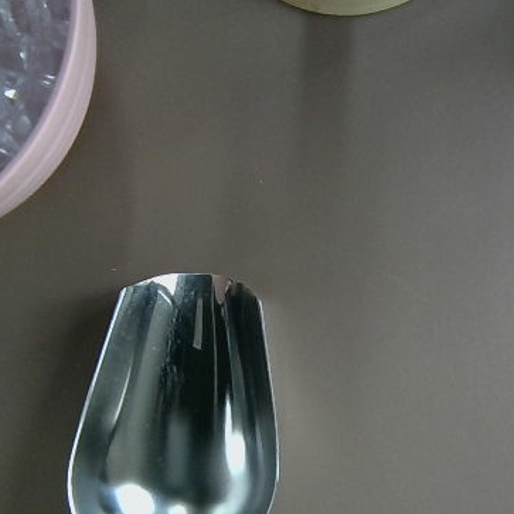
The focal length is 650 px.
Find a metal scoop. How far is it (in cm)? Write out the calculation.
Pixel: (174, 467)
Edges: (73, 445), (273, 495)
Span in pixels = sqrt((273 - 73)^2 + (495 - 445)^2) = 206 px
Real span: about 9.7 cm
Distance from the camera = focal length * real span / span in pixels = 650 * 9.7 / 206 = 30.6 cm
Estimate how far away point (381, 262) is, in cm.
34.7
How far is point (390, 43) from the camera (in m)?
0.346
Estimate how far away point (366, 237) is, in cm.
34.7
